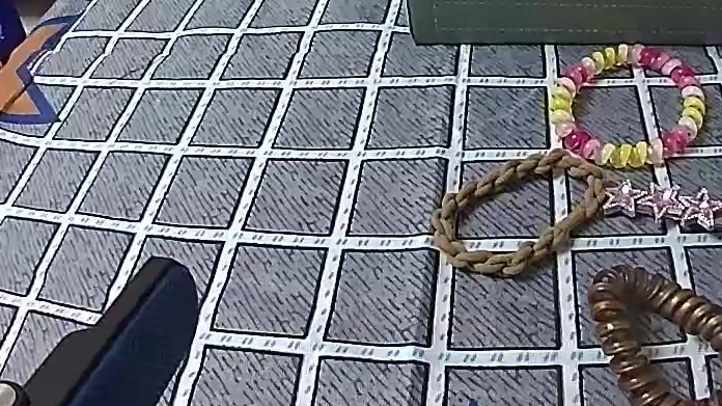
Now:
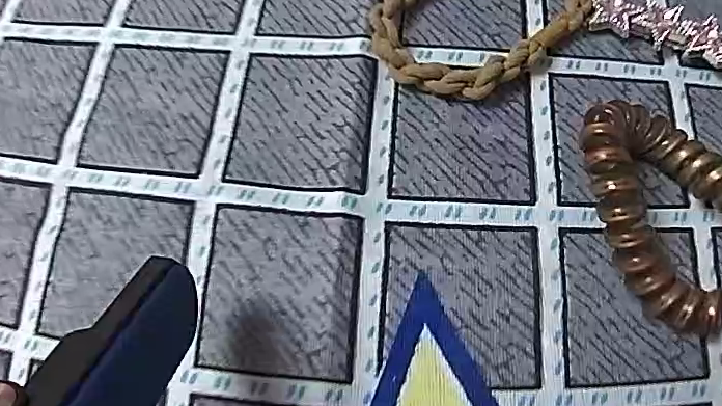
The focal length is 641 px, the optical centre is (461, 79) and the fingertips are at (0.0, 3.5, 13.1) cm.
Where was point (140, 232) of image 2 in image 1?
[261, 376]
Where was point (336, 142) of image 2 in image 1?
[408, 311]
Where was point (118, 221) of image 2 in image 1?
[244, 369]
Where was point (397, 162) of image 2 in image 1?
[455, 324]
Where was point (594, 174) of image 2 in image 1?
[599, 320]
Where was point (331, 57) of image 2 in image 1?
[404, 250]
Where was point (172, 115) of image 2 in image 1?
[285, 295]
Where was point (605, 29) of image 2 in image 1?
[616, 212]
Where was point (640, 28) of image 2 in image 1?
[645, 207]
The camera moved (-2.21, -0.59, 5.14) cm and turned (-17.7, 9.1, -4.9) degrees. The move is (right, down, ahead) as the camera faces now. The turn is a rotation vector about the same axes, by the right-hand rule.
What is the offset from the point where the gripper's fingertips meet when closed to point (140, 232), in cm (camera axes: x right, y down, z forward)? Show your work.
Match in image 1: (261, 376)
Lens distortion: too large to triangulate
Estimated depth ≈ 13.6 cm
Right of the camera ≈ -7.7 cm
Down from the camera ≈ 3.6 cm
From the fingertips = (right, down, depth) - fingertips = (-7.7, 3.6, 13.6) - (0.0, 3.5, 13.1) = (-7.7, 0.1, 0.5) cm
Is that point where the fingertips would close? no
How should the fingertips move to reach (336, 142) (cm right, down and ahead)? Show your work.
Match in image 1: (408, 311)
Lens distortion: too large to triangulate
Estimated depth ≈ 15.1 cm
Right of the camera = (x - centre x) × depth / focal length = (336 - 461) × 15.1 / 641 = -2.9 cm
Down from the camera = (y - centre y) × depth / focal length = (142 - 79) × 15.1 / 641 = 1.5 cm
From the fingertips = (right, down, depth) - fingertips = (-2.9, 1.5, 15.1) - (0.0, 3.5, 13.1) = (-2.9, -2.0, 2.0) cm
Is that point where the fingertips would close? no
